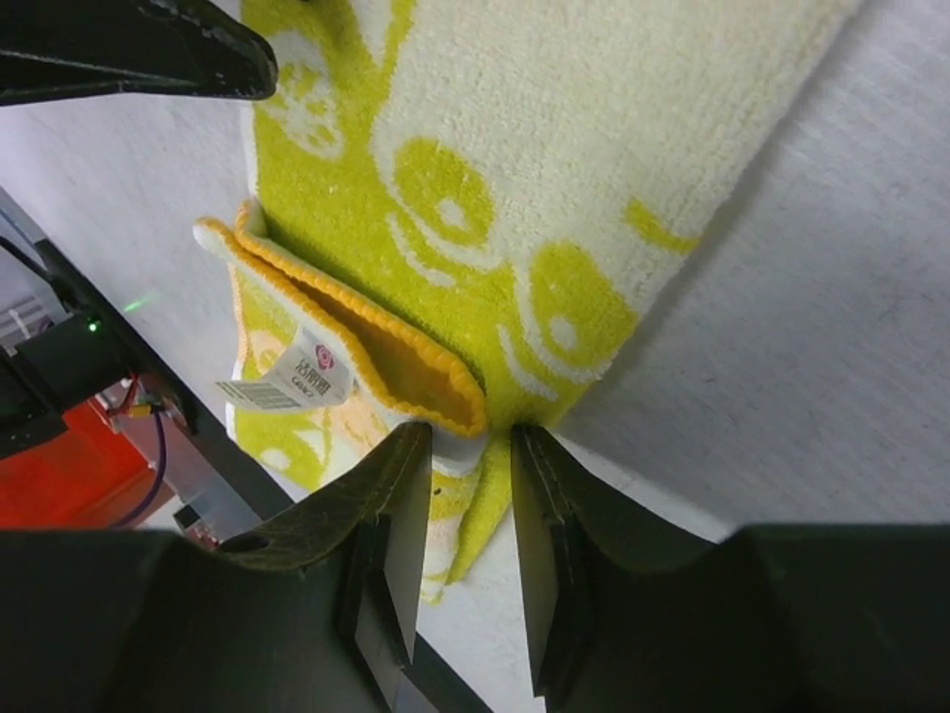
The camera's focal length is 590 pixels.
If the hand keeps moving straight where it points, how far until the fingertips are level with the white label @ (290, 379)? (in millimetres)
About 27 mm along the axis.

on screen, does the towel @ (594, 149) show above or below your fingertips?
In the image, the towel @ (594, 149) is above the fingertips.

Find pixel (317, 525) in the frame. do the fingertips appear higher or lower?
The fingertips are higher in the frame.

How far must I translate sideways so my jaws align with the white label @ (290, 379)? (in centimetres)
My estimate is 5.2 cm to the left.

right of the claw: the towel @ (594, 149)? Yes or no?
yes

